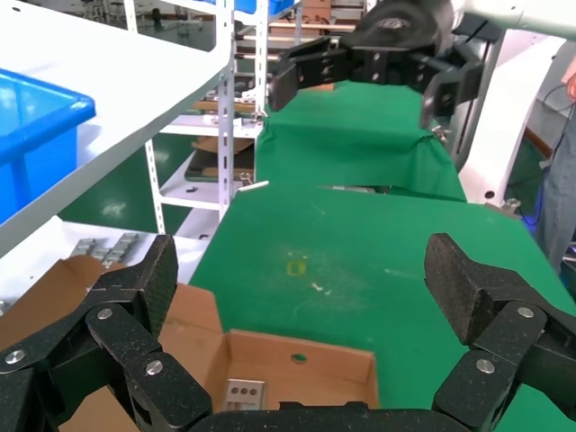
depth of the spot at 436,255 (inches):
6
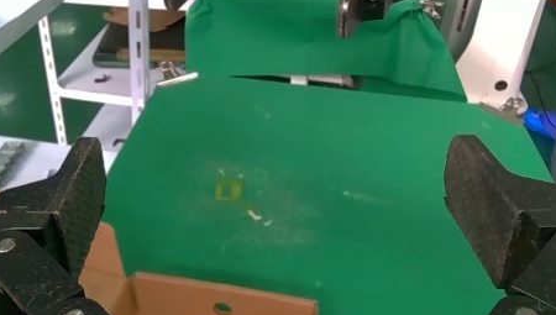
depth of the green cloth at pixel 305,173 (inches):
28
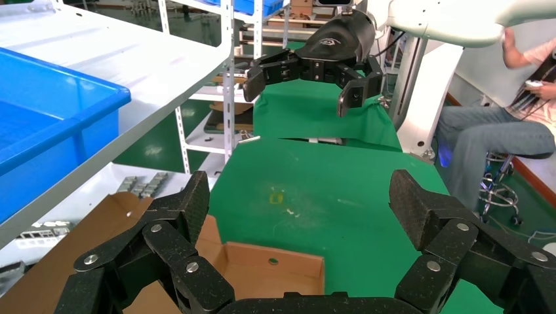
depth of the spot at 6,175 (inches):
9
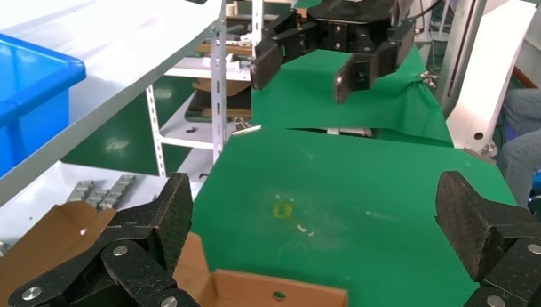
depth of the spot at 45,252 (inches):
17
